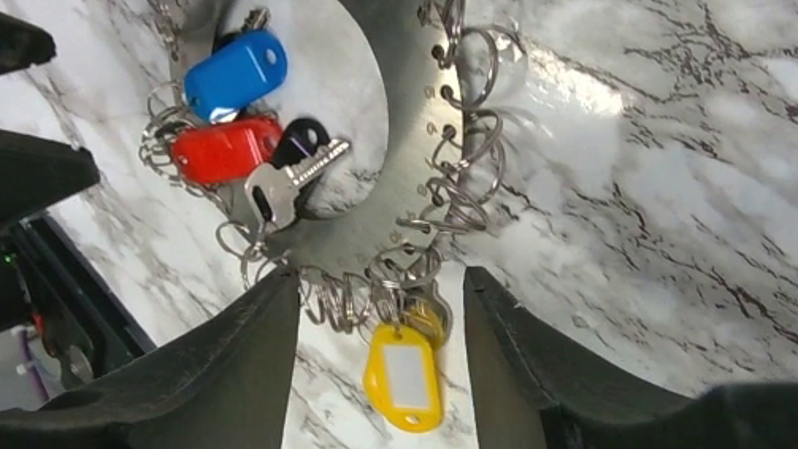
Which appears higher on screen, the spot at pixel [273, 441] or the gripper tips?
the gripper tips

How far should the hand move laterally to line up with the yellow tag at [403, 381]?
0.006 m right

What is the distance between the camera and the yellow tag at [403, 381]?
0.220 m

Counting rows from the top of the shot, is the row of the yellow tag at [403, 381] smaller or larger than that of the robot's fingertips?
larger

